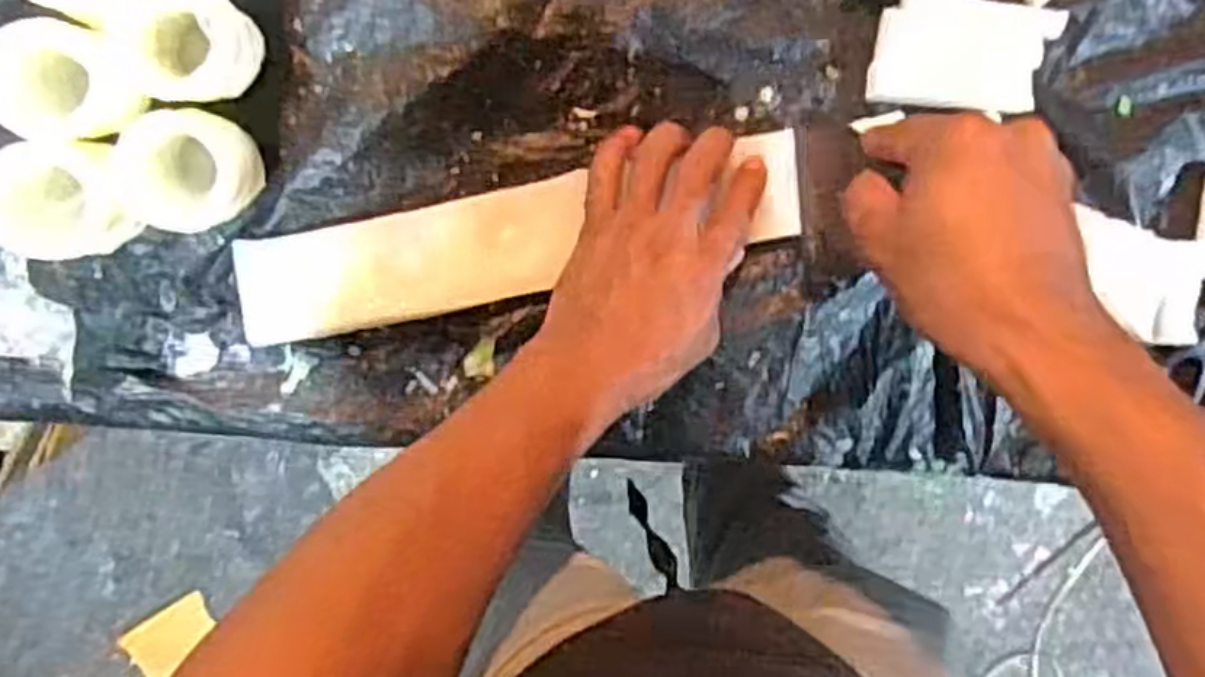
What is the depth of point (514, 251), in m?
0.56
